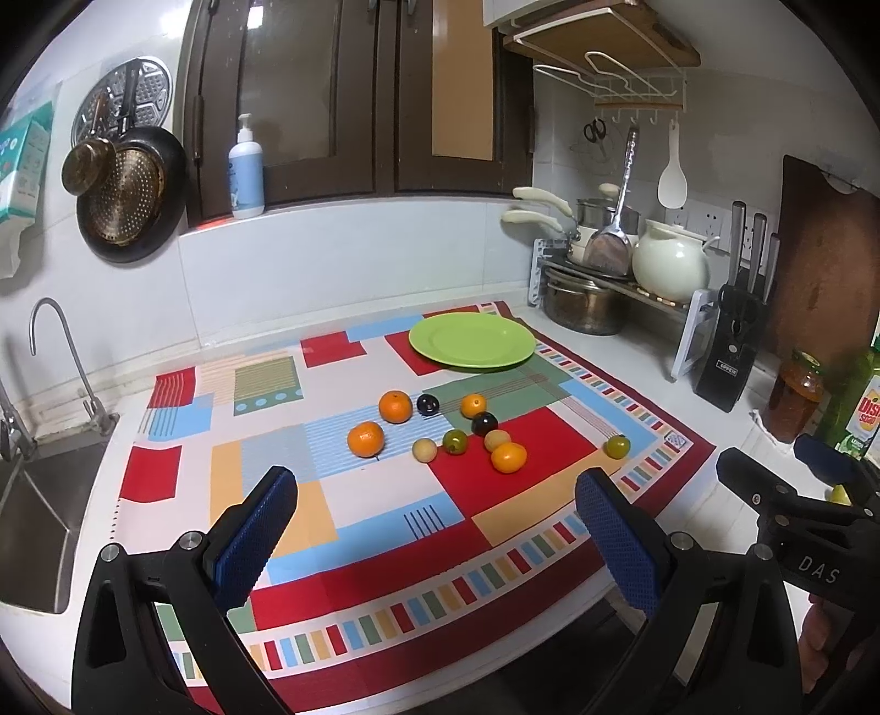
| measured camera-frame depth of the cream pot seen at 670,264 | 43.4 cm |
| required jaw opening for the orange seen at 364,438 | 3.9 cm |
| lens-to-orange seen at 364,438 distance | 33.9 cm |
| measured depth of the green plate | 59.9 cm |
